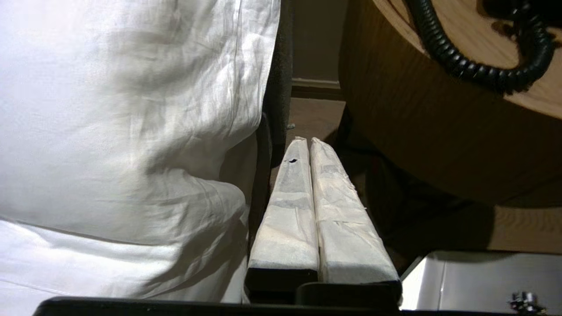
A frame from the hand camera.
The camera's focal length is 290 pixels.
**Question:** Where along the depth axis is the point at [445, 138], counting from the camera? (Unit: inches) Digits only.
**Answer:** 10.5

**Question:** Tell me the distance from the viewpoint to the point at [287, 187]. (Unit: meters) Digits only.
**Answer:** 0.094

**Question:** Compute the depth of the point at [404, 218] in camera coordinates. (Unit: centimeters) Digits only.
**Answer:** 75.9

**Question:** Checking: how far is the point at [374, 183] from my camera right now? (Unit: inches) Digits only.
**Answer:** 31.7

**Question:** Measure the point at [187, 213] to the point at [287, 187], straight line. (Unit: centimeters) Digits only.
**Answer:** 12.7

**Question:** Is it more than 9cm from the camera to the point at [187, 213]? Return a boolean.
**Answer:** True

